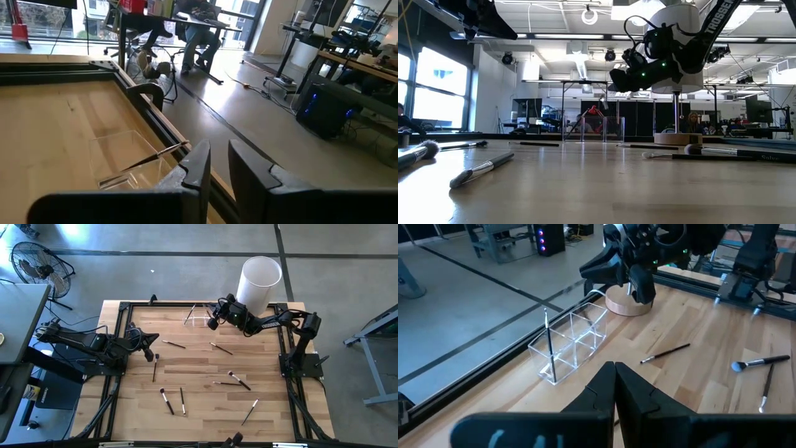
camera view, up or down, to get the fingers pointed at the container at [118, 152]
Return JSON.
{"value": "down"}
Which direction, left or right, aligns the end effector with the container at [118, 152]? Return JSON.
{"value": "left"}
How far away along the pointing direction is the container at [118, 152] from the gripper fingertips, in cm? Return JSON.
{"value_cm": 17.7}
